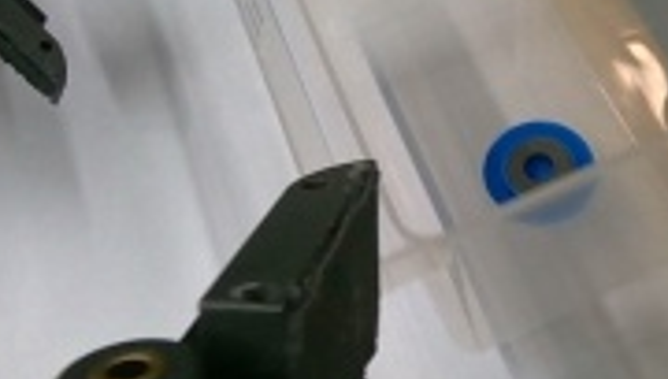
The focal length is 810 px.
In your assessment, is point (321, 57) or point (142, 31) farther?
point (142, 31)

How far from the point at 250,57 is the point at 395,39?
0.161 feet

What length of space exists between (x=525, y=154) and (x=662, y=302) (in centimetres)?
5.8

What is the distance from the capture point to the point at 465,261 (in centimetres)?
14.2

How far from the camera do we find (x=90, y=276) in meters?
0.260

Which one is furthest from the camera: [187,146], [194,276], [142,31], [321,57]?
[142,31]

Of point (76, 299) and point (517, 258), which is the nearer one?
point (517, 258)

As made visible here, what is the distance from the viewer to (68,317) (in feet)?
0.837

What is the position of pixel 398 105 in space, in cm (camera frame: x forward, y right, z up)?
(26.1, 2.1, 2.7)

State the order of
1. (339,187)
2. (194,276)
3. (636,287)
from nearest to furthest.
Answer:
1. (339,187)
2. (636,287)
3. (194,276)

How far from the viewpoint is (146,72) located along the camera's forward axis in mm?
288

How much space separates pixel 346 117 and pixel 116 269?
0.442ft

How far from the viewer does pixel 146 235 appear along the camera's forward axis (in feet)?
0.856

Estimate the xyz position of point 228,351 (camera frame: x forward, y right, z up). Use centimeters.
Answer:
(7.3, -0.9, -1.4)

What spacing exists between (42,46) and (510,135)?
0.428 ft

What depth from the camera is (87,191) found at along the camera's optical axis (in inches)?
10.74

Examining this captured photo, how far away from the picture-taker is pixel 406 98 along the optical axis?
0.858 ft

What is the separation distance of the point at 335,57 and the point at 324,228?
7.70 inches

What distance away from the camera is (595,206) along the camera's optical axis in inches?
5.57

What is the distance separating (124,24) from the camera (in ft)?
0.982

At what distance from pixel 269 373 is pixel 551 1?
0.714 ft

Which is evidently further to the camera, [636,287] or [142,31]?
[142,31]

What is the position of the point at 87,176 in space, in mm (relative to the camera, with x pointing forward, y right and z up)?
(275, -75, 5)
